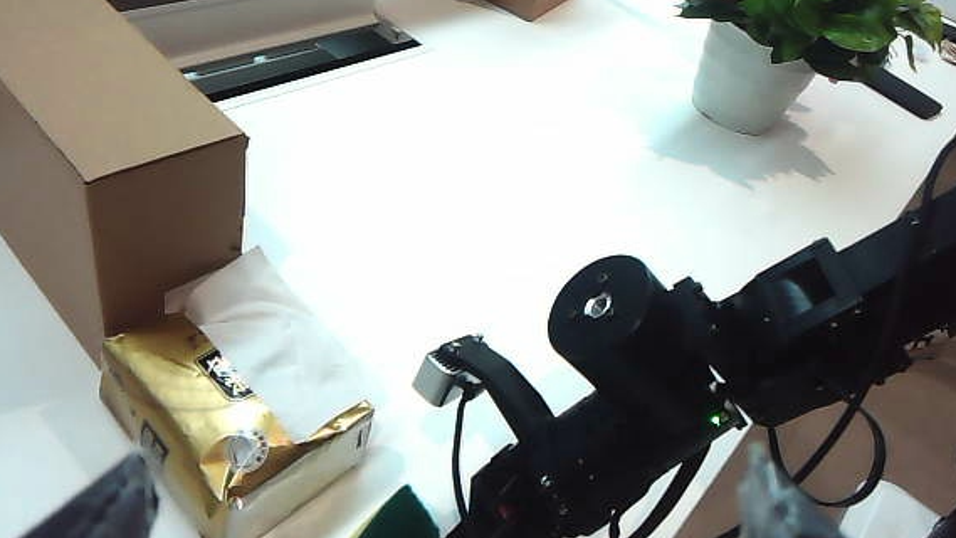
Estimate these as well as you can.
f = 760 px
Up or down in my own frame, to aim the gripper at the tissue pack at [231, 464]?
down

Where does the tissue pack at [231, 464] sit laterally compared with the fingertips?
left 15 centimeters

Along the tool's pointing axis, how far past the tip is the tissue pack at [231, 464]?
approximately 22 centimeters

